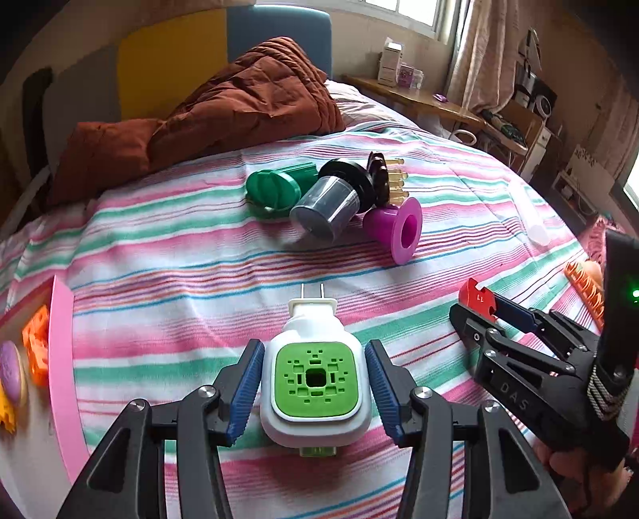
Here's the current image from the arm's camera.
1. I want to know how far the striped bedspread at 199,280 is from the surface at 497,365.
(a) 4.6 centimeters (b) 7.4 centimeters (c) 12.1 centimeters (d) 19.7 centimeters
(d) 19.7 centimeters
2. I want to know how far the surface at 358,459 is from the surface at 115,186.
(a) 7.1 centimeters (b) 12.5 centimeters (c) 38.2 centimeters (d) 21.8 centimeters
(c) 38.2 centimeters
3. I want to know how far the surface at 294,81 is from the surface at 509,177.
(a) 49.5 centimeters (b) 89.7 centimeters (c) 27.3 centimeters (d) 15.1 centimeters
(a) 49.5 centimeters
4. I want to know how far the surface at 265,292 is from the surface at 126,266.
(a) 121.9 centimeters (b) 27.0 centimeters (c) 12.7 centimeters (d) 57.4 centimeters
(c) 12.7 centimeters
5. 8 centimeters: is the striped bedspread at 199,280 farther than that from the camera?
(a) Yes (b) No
(a) Yes
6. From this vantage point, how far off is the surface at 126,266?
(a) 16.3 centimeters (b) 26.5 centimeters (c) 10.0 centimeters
(a) 16.3 centimeters
